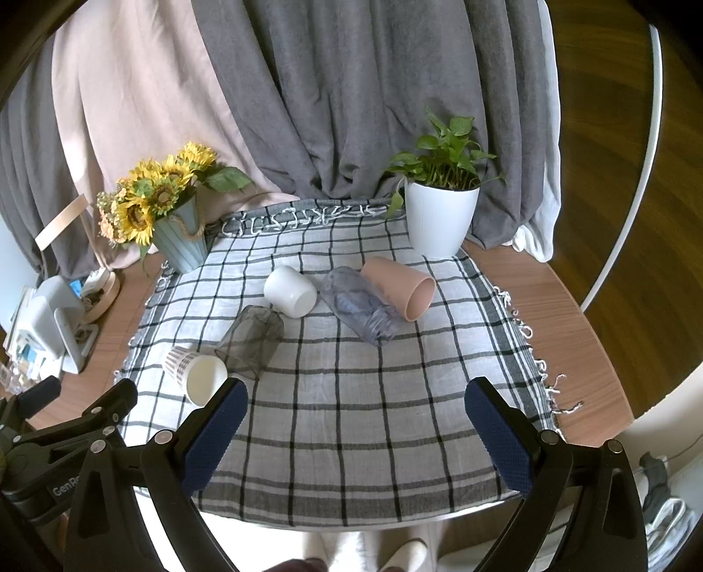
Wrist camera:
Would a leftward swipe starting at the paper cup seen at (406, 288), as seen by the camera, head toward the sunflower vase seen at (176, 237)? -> yes
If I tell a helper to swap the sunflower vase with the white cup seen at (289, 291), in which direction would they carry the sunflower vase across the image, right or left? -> right
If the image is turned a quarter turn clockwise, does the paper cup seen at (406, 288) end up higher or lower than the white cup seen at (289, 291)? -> lower
